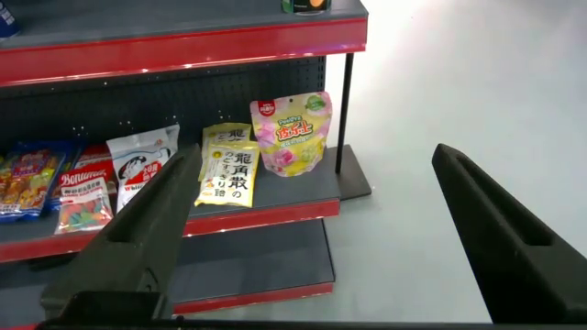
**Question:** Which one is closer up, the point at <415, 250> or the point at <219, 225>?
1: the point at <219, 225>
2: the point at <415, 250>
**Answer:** 1

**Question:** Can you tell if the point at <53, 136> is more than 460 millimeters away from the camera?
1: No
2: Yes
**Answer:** 2

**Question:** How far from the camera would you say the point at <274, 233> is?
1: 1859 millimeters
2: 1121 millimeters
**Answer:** 2

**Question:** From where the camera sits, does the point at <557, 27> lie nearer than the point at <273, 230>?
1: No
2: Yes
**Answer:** 1

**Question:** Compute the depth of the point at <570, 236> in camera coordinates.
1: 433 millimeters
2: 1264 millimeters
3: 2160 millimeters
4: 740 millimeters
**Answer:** 2

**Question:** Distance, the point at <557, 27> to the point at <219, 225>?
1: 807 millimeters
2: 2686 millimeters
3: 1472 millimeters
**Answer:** 2

